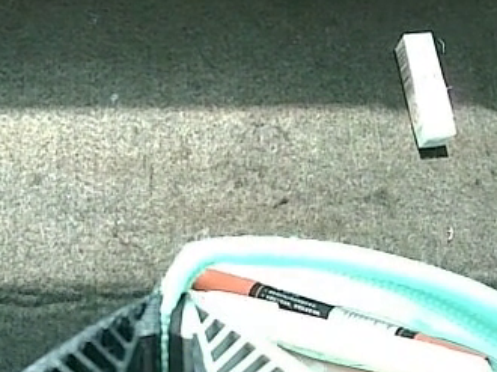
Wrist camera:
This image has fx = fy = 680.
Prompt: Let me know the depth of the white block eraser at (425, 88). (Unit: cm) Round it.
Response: That's 34 centimetres.

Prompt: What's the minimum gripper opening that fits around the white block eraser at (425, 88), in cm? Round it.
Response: 2 centimetres

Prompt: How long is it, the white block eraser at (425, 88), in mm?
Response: Looks like 59 millimetres.

